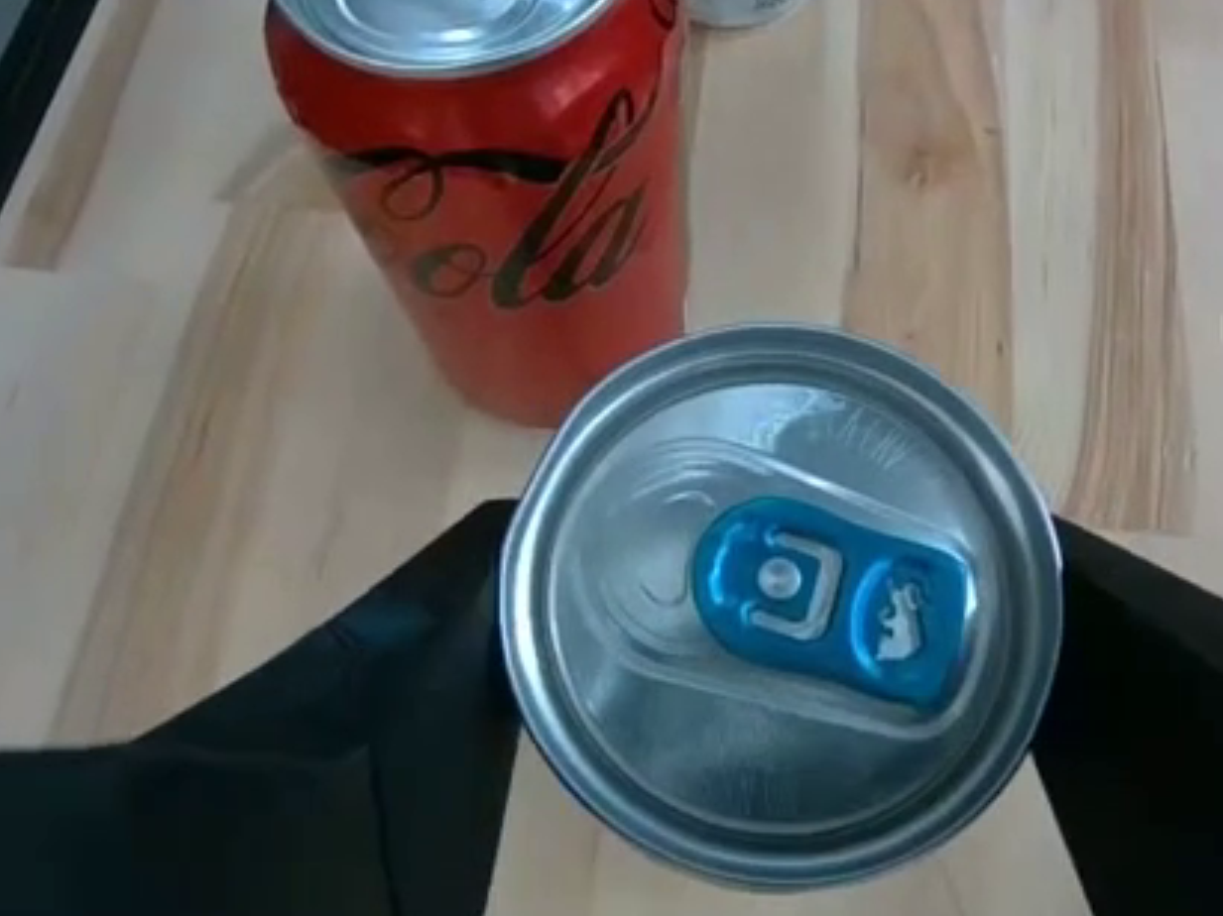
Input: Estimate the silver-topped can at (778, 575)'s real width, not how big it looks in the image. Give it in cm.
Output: 5.0 centimeters
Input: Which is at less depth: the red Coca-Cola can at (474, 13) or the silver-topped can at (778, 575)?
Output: The silver-topped can
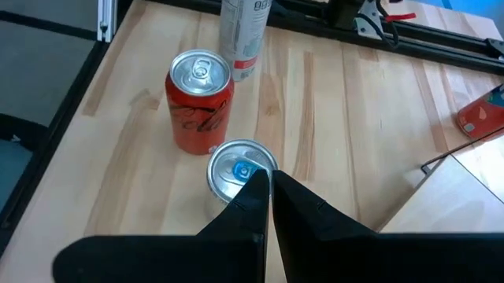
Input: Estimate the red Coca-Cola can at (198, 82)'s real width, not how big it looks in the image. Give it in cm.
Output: 5.8 centimeters
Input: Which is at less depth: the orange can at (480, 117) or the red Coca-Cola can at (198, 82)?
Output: The red Coca-Cola can
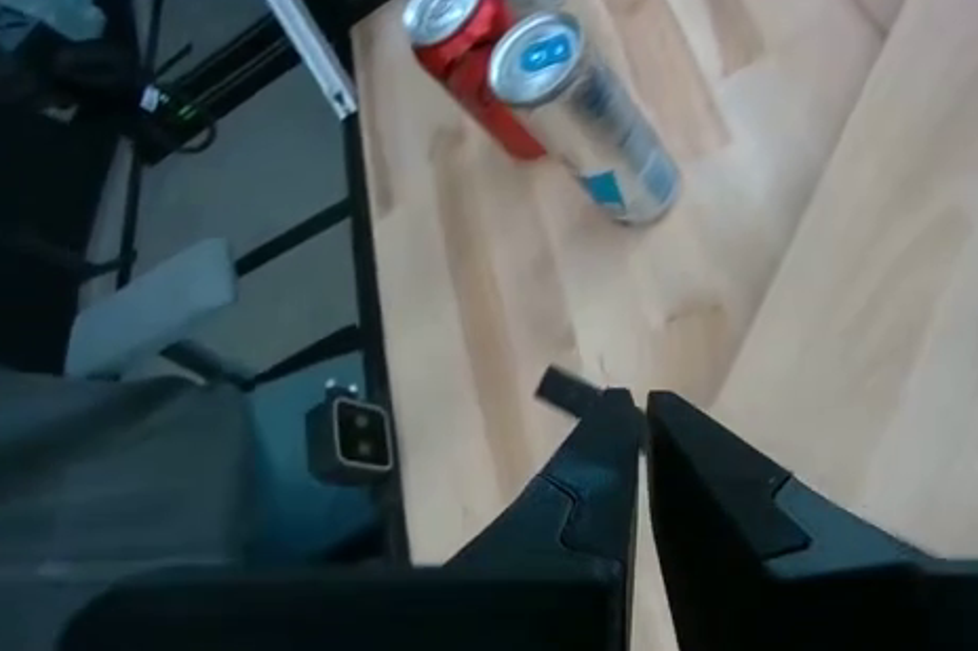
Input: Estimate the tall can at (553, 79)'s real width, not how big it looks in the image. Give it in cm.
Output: 4.8 centimeters
